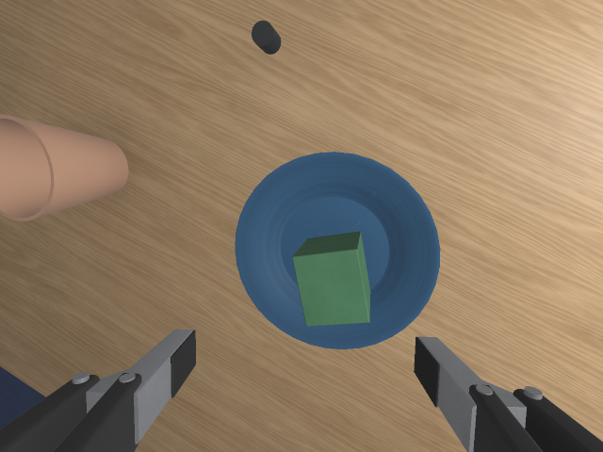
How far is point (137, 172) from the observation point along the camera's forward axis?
322mm

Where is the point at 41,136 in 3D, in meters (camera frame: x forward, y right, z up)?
(0.235, -0.197, 0.068)

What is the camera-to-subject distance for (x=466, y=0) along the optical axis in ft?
0.75

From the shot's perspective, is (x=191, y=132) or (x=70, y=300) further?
(x=70, y=300)

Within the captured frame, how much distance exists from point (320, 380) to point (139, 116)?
1.071 feet

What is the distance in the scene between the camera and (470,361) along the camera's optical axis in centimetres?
28.4

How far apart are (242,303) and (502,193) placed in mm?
260

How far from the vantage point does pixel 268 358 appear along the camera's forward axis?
13.11 inches

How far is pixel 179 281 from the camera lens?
0.34m

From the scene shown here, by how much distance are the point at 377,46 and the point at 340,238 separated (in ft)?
0.52

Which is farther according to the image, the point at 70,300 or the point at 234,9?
the point at 70,300

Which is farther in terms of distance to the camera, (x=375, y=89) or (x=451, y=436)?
(x=451, y=436)

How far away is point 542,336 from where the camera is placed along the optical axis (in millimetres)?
266

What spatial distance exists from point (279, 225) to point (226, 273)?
82mm

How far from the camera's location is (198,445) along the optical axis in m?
0.38

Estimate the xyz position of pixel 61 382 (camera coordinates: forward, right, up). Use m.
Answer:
(0.416, -0.322, -0.211)

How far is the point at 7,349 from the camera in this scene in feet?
1.40
